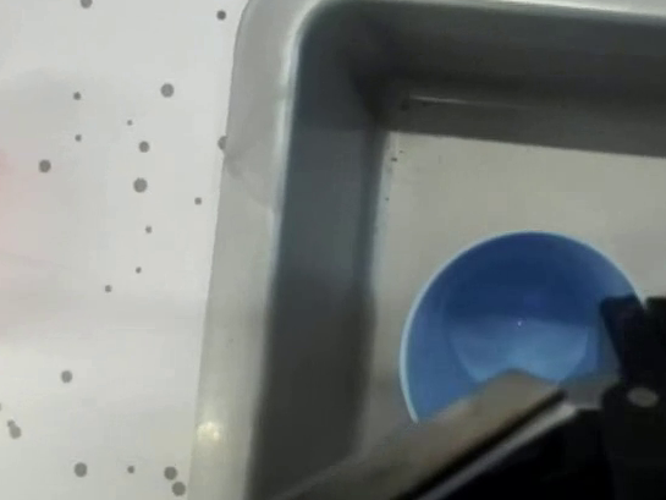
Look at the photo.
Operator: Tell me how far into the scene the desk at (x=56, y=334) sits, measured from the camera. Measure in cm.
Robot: 22.5 centimeters
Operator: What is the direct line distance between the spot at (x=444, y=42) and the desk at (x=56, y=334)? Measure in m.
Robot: 0.115 meters
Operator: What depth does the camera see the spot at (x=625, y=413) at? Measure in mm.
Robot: 118 millimeters
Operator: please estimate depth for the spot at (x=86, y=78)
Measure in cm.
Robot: 22.4 centimeters
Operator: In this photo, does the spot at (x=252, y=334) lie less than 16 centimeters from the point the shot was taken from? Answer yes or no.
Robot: no
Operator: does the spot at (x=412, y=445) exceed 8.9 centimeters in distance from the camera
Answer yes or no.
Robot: yes
